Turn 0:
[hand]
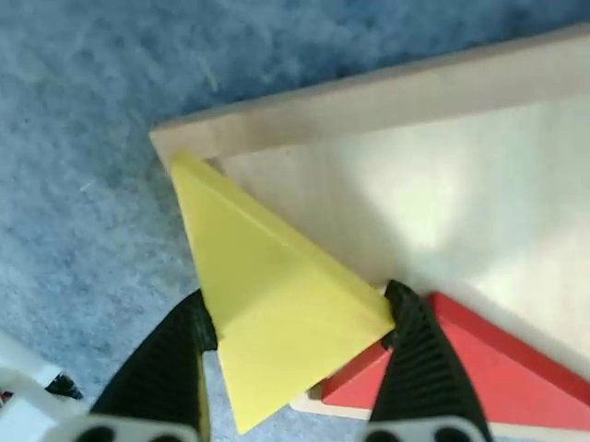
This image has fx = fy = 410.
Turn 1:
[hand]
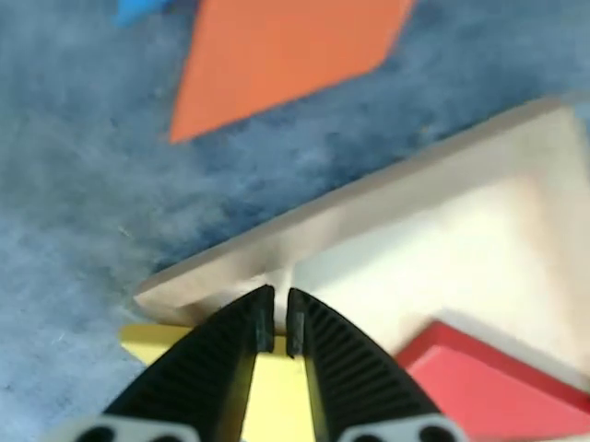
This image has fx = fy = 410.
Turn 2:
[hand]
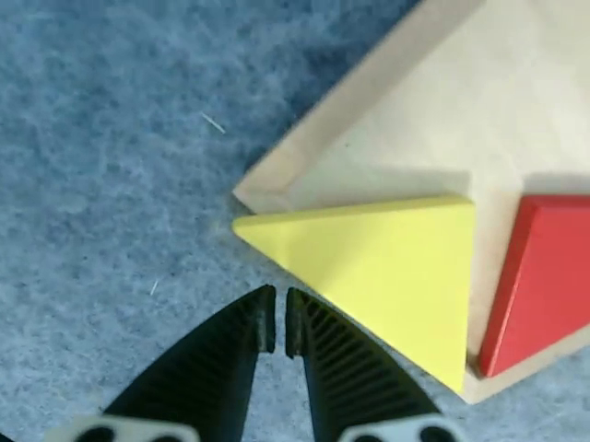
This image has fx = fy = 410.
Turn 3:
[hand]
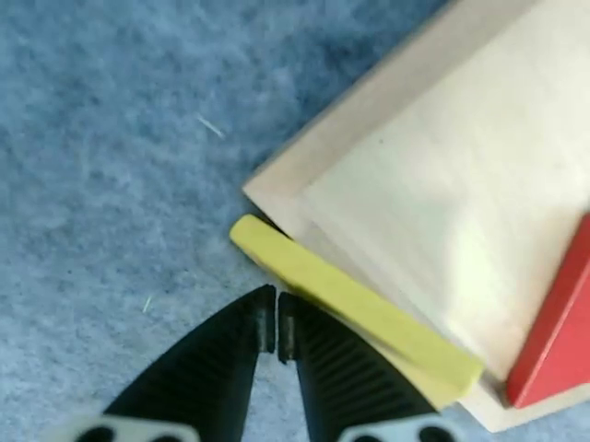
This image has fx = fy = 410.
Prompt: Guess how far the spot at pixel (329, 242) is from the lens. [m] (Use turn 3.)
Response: 0.111 metres

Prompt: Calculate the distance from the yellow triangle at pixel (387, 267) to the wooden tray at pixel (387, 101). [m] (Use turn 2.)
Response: 0.048 metres

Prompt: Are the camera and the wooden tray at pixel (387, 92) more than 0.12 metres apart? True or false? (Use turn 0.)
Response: False

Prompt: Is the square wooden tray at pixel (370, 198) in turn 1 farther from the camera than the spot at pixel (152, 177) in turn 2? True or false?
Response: False

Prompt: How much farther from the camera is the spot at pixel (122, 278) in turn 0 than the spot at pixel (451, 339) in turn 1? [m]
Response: 0.040 metres

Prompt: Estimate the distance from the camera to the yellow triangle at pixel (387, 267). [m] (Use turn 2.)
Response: 0.126 metres

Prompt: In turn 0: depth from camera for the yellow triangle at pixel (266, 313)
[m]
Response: 0.110 metres

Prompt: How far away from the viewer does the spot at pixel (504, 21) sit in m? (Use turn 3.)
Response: 0.085 metres

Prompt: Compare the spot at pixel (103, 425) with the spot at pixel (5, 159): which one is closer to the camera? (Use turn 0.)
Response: The spot at pixel (103, 425)

